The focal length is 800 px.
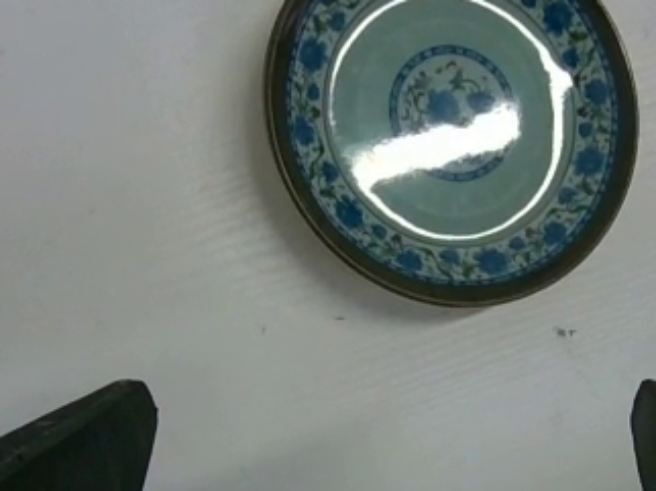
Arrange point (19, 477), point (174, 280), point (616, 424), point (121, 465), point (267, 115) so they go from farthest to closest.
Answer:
point (616, 424) > point (174, 280) > point (267, 115) > point (121, 465) > point (19, 477)

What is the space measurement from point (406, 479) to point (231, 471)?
7.0 cm

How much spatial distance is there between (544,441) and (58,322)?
0.20 m

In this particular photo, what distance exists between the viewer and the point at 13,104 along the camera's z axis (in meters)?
0.31

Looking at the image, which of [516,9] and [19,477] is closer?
[19,477]

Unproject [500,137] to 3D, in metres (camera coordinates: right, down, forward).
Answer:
(0.068, -0.042, 0.310)

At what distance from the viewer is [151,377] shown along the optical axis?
305mm

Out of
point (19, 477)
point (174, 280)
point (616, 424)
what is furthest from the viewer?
point (616, 424)

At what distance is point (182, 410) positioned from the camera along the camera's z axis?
1.002 ft

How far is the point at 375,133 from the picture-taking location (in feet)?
0.98

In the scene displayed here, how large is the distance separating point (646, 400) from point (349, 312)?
0.19 metres

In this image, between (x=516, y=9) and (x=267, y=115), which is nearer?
(x=267, y=115)

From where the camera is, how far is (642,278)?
33.5 centimetres

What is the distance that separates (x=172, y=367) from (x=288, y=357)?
4.4cm

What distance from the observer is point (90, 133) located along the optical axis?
0.31 m

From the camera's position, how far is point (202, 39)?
0.32 m

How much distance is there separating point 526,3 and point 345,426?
181mm

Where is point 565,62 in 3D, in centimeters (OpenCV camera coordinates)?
(9.5, -7.3, 31.5)

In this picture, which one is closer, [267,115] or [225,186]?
[267,115]

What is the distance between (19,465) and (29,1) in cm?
24.6

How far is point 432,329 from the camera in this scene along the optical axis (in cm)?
32.1

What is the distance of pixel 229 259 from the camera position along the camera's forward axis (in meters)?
0.31

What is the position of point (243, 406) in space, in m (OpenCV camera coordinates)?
(-0.032, 0.062, 0.309)
